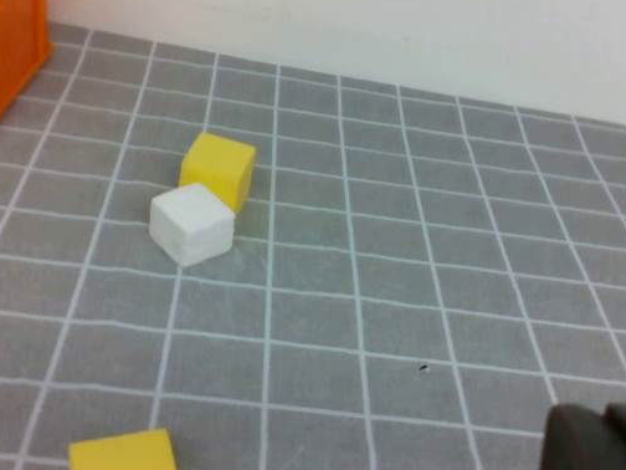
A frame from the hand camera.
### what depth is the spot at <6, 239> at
Estimated at 15.9 inches.

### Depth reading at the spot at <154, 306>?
Approximately 15.2 inches.

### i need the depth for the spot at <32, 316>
It's 14.4 inches away.

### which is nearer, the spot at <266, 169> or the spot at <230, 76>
Should be the spot at <266, 169>.

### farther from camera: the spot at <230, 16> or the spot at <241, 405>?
It would be the spot at <230, 16>.

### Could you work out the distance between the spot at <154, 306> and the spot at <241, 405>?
About 3.0 inches apart.

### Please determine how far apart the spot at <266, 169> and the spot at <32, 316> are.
Somewhere around 7.6 inches.

